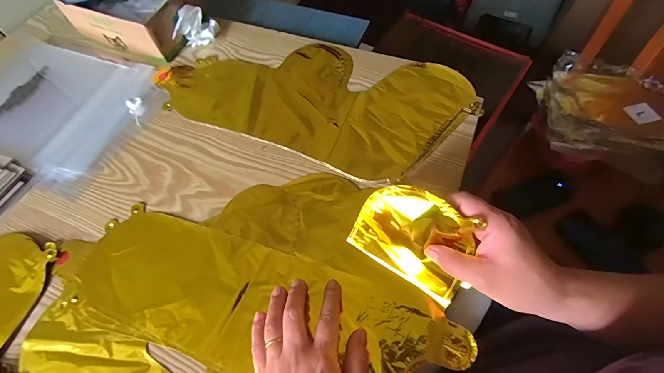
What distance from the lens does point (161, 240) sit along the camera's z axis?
0.38 m

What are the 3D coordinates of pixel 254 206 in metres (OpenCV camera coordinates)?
(-0.092, 0.024, 0.398)

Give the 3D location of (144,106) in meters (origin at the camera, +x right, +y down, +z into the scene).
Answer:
(-0.277, -0.119, 0.494)

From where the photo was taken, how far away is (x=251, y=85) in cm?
49.7

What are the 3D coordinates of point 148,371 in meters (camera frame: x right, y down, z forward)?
(-0.177, 0.179, 0.322)

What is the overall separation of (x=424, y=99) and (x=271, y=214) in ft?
0.85

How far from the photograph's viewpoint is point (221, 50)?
0.55 meters

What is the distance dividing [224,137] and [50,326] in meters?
0.28

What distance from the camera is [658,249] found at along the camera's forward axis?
2.326ft

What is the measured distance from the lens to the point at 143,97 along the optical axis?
1.649ft

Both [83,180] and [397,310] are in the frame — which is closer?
[397,310]

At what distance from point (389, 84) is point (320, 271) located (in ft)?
0.91

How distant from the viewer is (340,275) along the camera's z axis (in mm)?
352

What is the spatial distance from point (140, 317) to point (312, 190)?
226 mm

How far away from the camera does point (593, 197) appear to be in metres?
0.71

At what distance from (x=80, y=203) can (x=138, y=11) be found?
0.32 m

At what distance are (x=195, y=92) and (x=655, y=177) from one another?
2.924 ft

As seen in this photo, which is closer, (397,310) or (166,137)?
(397,310)

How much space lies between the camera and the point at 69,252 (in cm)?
38.8

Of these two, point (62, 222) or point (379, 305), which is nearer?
point (379, 305)

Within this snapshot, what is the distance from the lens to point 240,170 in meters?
0.43

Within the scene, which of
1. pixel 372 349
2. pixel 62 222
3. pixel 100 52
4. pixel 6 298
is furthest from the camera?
pixel 100 52

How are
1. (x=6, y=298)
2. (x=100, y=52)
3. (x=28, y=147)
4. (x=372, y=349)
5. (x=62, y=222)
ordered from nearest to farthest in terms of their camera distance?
(x=372, y=349), (x=6, y=298), (x=62, y=222), (x=28, y=147), (x=100, y=52)
